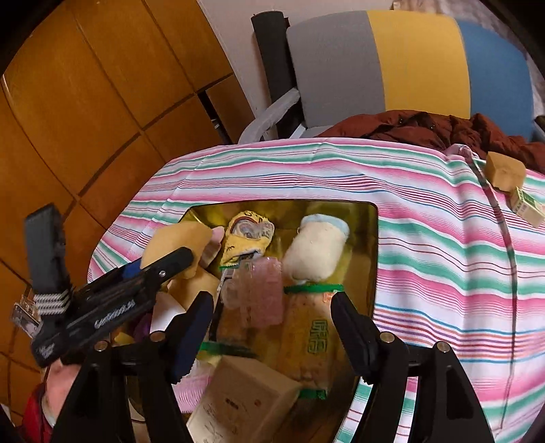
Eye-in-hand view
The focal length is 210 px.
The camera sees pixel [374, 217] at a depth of 18.3cm.
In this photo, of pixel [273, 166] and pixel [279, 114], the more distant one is pixel [279, 114].
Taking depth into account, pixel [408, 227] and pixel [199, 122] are 106.7cm apart.
